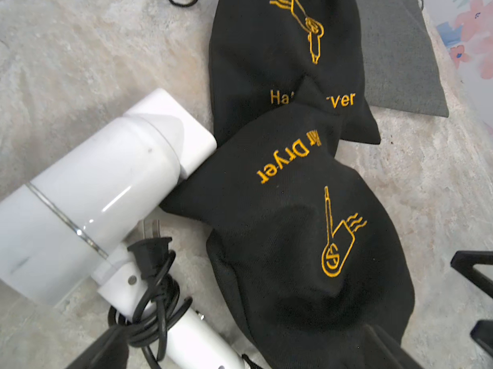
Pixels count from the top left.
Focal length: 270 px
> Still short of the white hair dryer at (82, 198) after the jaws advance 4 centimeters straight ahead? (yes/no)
Yes.
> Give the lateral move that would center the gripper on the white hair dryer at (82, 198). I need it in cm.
left: 10
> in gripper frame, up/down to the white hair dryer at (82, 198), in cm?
up: 1
